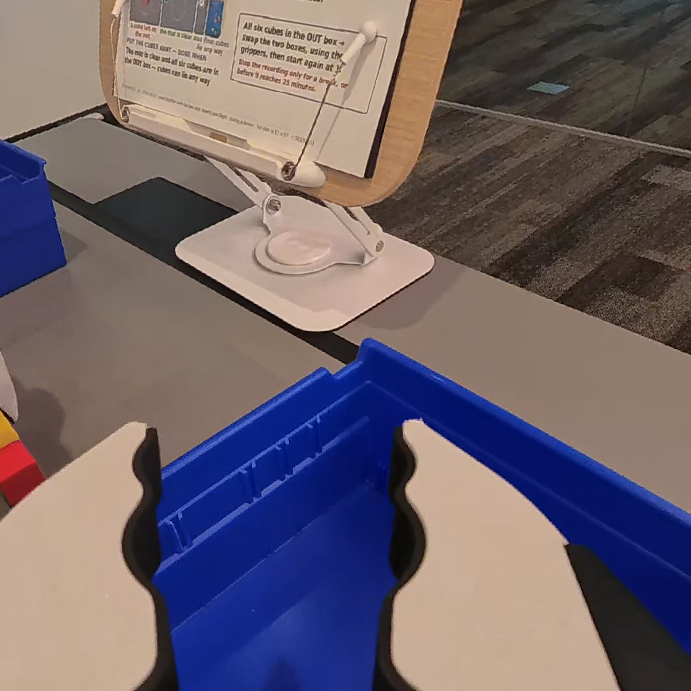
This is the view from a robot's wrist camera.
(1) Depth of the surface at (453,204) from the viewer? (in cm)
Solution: 236 cm
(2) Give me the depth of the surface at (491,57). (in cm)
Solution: 377 cm
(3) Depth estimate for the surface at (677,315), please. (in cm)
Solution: 178 cm
